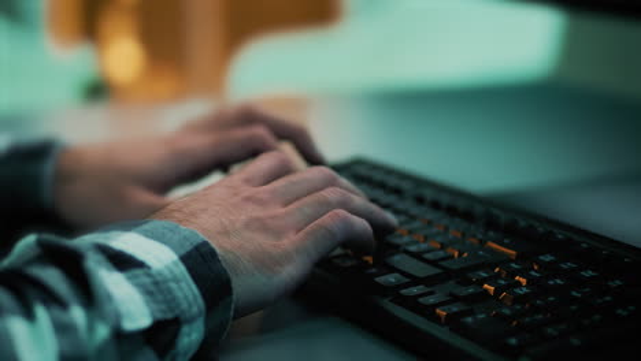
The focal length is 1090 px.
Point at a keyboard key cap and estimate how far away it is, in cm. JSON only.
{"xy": [412, 265], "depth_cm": 42.3}
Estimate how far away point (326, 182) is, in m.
0.470
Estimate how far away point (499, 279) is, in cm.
41.0
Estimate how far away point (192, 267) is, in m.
0.394
